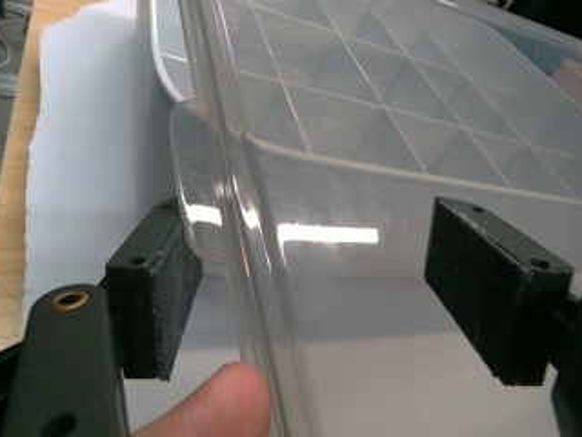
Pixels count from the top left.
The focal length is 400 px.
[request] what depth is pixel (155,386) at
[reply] I'd estimate 12.2 cm.
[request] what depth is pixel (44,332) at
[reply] I'd estimate 6.1 cm.
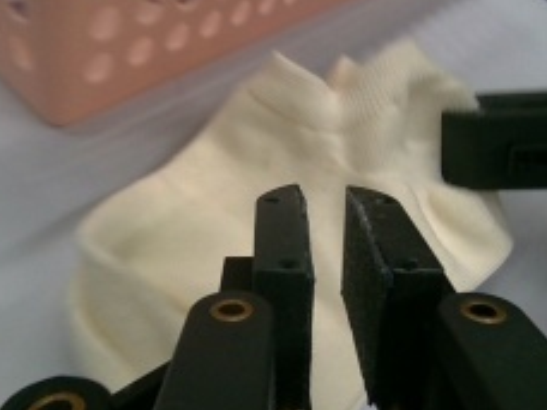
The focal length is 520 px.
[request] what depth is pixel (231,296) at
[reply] I'd estimate 7.5 cm.
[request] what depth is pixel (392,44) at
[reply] I'd estimate 25.0 cm.
